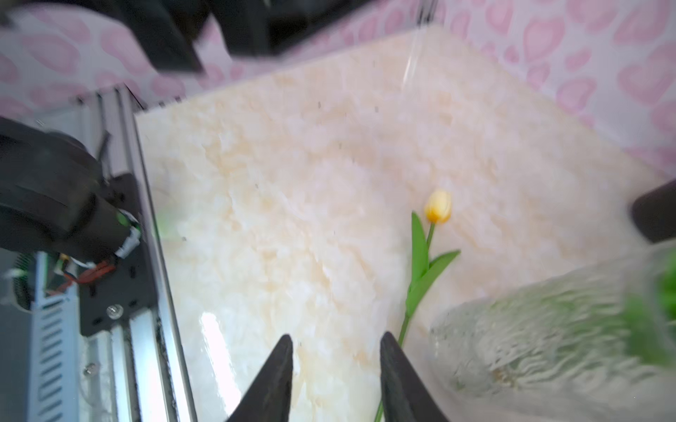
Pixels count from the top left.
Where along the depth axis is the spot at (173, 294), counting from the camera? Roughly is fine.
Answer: approximately 27 centimetres
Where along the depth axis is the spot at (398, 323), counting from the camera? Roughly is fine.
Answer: approximately 26 centimetres
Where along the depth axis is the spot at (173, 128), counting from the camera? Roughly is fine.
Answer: approximately 40 centimetres
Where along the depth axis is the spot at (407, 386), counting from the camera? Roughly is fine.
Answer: approximately 7 centimetres
